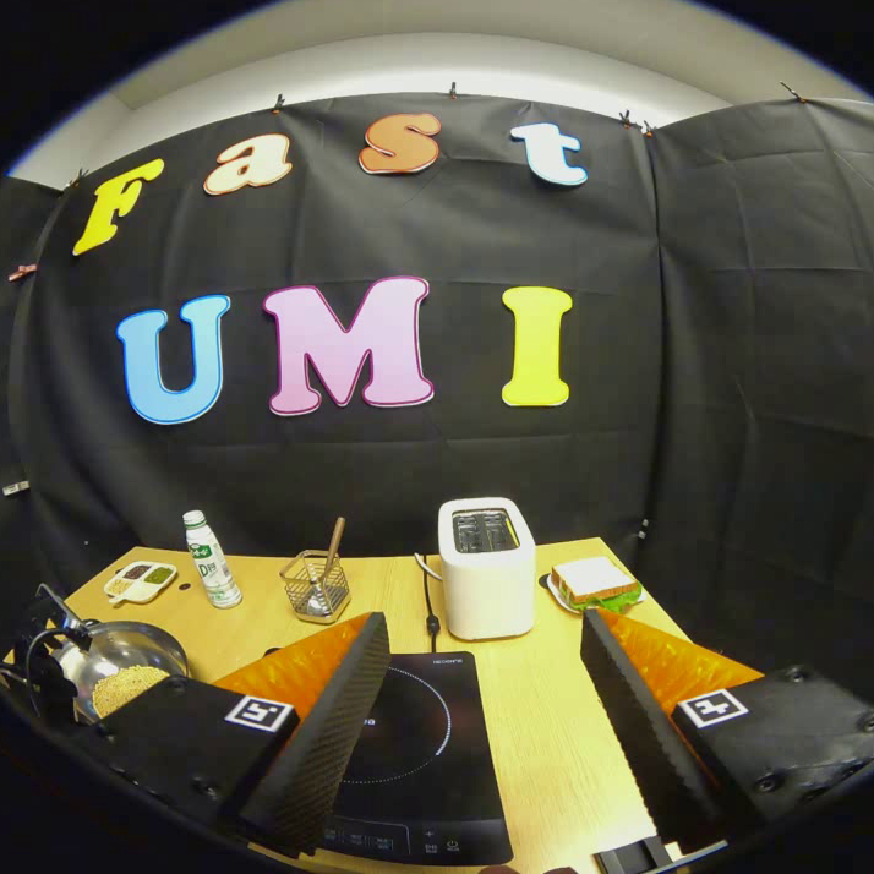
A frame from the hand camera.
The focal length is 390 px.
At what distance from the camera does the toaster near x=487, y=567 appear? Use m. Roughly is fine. 0.48 metres
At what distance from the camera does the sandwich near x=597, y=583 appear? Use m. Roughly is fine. 0.57 metres
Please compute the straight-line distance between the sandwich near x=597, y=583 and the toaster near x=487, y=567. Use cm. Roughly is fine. 21 centimetres
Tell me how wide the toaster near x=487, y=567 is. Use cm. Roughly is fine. 12 centimetres
